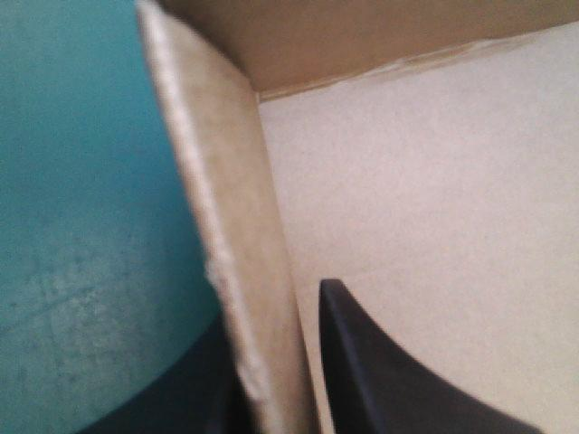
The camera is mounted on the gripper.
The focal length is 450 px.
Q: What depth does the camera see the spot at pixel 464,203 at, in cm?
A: 16.4 cm.
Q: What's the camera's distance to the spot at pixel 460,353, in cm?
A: 16.9 cm.
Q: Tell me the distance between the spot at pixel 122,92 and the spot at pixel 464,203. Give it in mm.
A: 130 mm.
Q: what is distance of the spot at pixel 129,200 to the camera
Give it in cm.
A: 16.3 cm.
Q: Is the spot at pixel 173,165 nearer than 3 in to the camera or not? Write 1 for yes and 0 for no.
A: 0
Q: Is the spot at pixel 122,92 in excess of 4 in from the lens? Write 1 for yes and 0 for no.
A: 1
